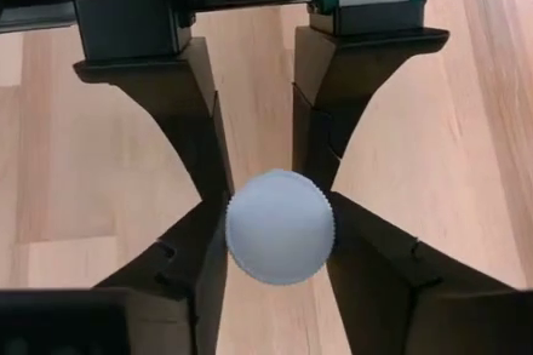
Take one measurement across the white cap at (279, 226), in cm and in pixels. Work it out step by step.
Real span ≈ 2.7 cm
Endpoints: (279, 170), (279, 284)
Span in pixels = 284 − 170 = 114 px
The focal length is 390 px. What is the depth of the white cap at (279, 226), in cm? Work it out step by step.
Distance from the camera = focal length × real span / span in pixels = 390 × 2.7 / 114 = 9.2 cm
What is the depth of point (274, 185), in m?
0.10
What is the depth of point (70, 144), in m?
0.20
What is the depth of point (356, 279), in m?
0.08
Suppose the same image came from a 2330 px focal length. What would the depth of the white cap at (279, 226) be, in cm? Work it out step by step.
Distance from the camera = focal length × real span / span in pixels = 2330 × 2.7 / 114 = 55.2 cm
